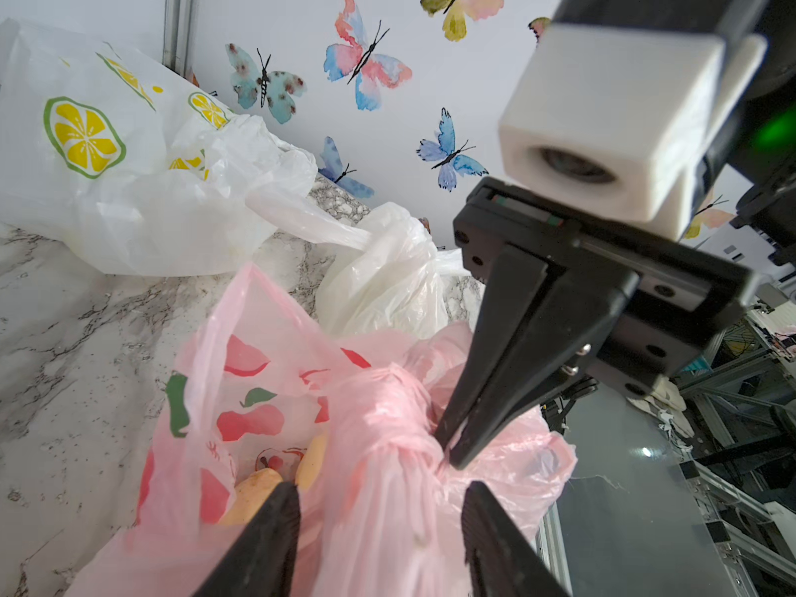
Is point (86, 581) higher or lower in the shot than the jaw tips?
lower

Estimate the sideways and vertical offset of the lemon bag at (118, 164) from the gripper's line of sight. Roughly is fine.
238 millimeters to the left / 57 millimeters up

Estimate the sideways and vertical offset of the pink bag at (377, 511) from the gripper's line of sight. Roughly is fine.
0 millimeters to the right / 7 millimeters down

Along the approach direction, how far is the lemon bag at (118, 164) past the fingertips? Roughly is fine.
267 millimeters

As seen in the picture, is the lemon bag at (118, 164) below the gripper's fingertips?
no

